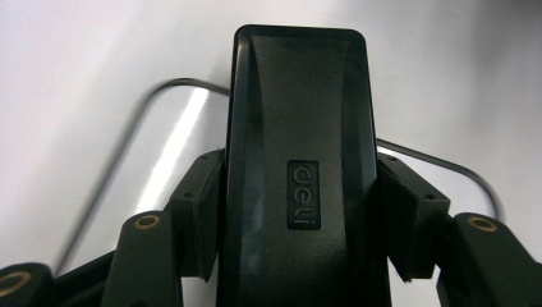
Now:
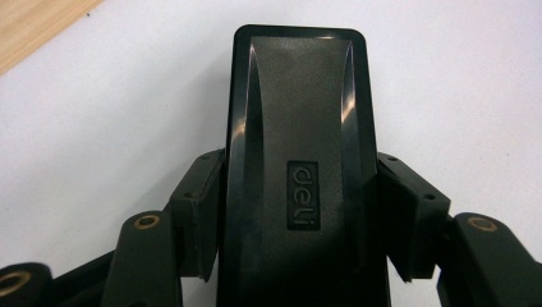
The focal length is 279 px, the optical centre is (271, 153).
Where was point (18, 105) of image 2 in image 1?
out of view
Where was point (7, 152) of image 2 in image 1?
out of view
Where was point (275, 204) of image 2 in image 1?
moved
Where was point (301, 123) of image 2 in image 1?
moved
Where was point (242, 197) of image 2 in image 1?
moved
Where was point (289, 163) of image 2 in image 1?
moved
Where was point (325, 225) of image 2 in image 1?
moved
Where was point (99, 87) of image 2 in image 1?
out of view
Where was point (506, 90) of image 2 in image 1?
[67, 31]
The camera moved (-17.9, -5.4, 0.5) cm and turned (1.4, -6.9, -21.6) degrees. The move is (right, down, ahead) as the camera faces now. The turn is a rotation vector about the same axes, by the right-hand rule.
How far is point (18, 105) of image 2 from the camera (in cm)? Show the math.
Same point in image 1: out of view, so can't triangulate
Depth ~ 13.0 cm
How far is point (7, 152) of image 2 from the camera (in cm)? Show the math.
Same point in image 1: out of view, so can't triangulate
Depth ~ 12.4 cm
